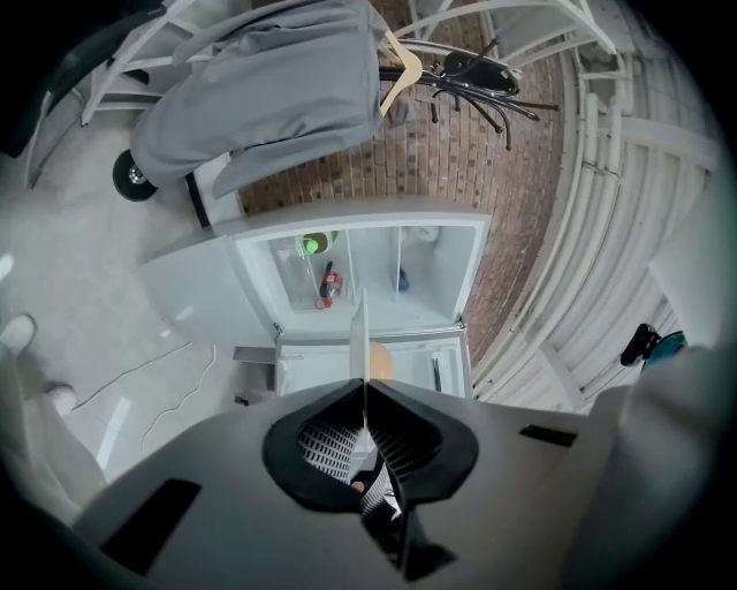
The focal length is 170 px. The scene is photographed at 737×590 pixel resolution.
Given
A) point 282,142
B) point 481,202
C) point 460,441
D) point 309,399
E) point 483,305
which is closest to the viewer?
point 460,441

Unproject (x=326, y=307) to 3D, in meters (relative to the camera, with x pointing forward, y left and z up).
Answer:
(0.763, 0.183, -0.053)

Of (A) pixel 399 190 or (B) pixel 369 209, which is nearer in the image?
(B) pixel 369 209

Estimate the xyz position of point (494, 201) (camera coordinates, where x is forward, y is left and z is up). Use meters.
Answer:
(0.927, -0.849, 0.631)

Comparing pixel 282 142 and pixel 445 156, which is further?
pixel 445 156

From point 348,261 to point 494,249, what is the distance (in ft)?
3.632

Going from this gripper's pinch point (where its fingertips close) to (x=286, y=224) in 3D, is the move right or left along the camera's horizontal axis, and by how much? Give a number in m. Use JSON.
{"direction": "left", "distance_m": 0.241}

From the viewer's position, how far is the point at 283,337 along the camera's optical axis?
700 millimetres

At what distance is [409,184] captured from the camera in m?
0.868

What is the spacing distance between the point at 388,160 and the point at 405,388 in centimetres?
105.0

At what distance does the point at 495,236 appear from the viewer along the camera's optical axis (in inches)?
42.42

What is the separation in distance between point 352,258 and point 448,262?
0.524 m

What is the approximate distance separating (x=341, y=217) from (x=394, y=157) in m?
0.658

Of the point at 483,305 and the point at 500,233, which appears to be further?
the point at 483,305

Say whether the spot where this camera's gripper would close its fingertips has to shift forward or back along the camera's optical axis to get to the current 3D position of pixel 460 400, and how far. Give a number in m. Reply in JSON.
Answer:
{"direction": "back", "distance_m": 0.041}

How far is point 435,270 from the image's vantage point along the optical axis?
2.629ft

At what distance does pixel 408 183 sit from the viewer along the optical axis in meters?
0.865

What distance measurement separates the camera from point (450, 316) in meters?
0.701

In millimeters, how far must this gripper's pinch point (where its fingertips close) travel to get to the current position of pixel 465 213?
537

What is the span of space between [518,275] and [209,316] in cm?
218.0

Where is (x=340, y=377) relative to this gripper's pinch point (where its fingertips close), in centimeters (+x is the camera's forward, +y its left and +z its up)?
(49.6, 10.9, -25.2)

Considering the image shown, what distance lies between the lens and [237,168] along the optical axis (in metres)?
0.404

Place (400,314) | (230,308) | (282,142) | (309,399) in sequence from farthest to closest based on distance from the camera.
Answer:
(400,314)
(230,308)
(282,142)
(309,399)

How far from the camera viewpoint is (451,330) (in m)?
0.672

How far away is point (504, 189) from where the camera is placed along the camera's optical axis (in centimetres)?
87.6

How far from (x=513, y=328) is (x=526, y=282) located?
546mm

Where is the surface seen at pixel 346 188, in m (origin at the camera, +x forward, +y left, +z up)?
(0.847, 0.115, 0.576)
